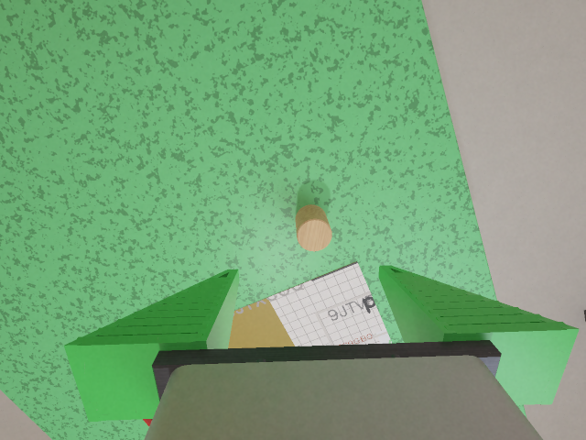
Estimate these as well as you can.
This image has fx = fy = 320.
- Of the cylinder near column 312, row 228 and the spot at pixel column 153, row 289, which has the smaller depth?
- the cylinder near column 312, row 228
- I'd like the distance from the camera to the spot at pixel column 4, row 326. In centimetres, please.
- about 42.6 centimetres
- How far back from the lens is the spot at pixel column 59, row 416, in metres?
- about 0.485 metres
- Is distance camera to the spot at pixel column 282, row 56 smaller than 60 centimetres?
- yes
